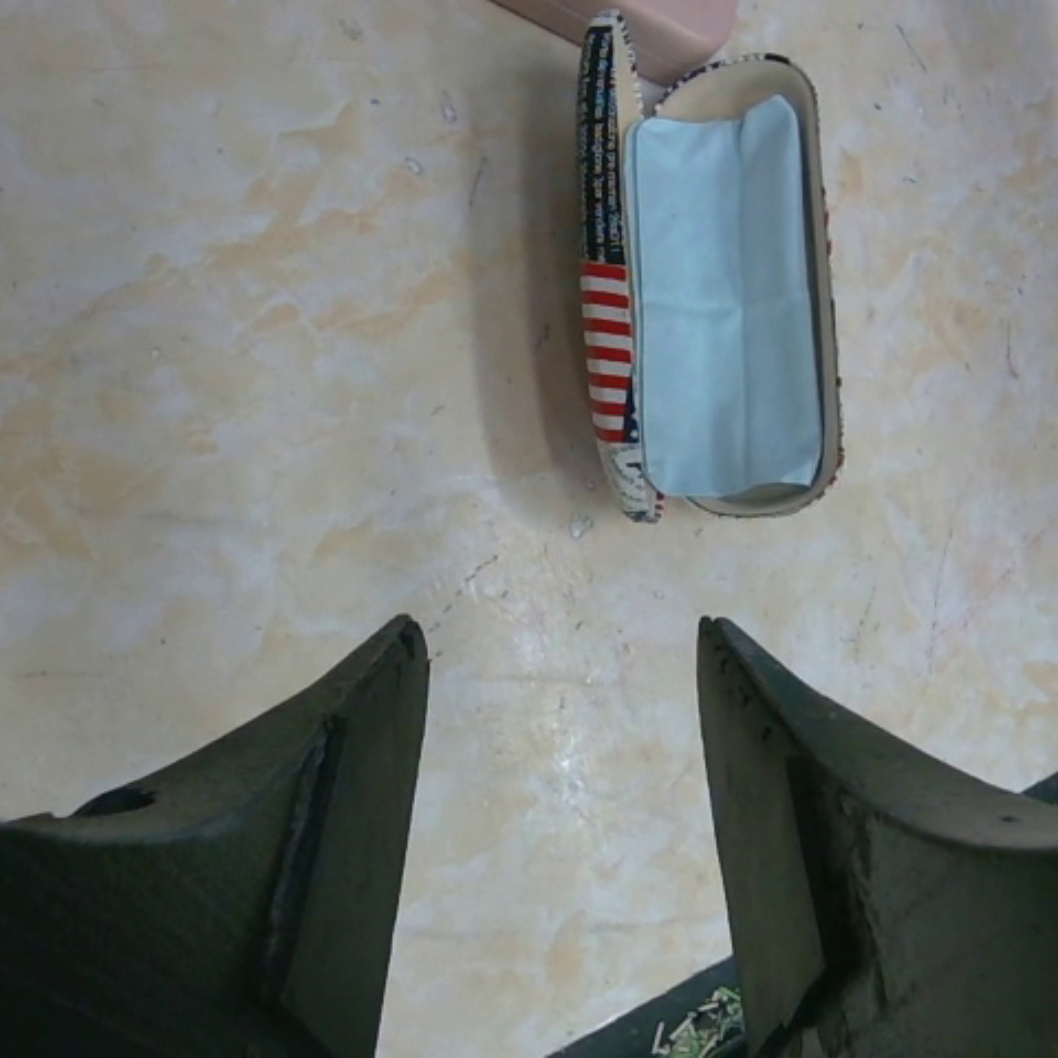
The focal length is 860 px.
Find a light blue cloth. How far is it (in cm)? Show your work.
Pixel: (726, 340)
Edges: (707, 123), (736, 492)
Apparent size = sqrt((736 - 707)**2 + (492 - 123)**2) = 370 px
True size ~ 13.4 cm
Depth = focal length * true size / apparent size = 860 * 13.4 / 370 = 31.1 cm
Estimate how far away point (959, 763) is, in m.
0.361
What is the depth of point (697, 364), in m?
0.304
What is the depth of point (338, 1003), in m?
0.094
